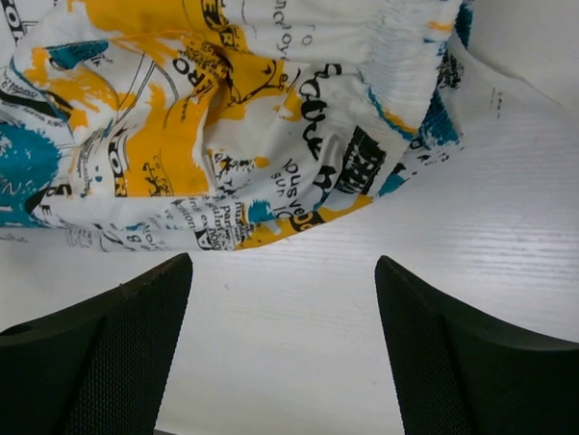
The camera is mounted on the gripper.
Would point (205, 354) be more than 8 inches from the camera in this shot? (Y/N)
Y
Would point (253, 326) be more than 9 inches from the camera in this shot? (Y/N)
Y
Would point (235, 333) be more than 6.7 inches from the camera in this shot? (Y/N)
Y
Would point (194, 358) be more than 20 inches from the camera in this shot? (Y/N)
N
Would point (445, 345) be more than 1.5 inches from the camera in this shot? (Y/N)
Y
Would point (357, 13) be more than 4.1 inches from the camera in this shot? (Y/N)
Y
